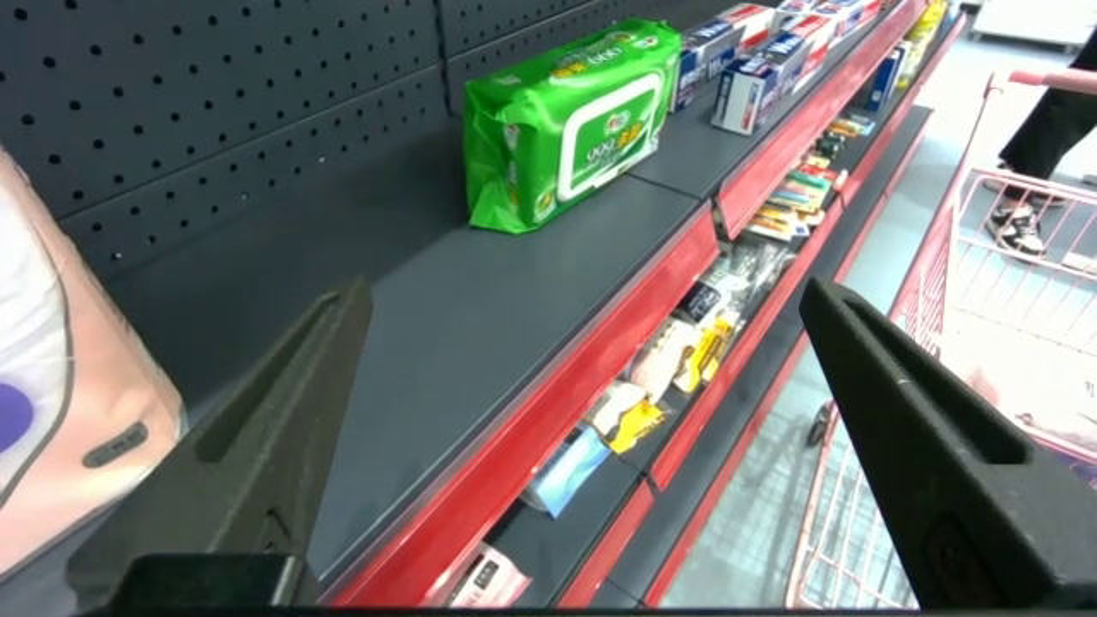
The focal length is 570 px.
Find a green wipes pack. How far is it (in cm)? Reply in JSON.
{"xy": [566, 119], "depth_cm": 38.5}
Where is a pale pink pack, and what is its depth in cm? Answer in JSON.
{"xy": [62, 412], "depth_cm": 24.3}
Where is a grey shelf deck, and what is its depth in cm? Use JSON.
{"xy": [444, 326], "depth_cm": 36.5}
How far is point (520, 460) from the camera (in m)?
0.326
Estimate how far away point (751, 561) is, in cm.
116.1
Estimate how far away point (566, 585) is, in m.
0.649
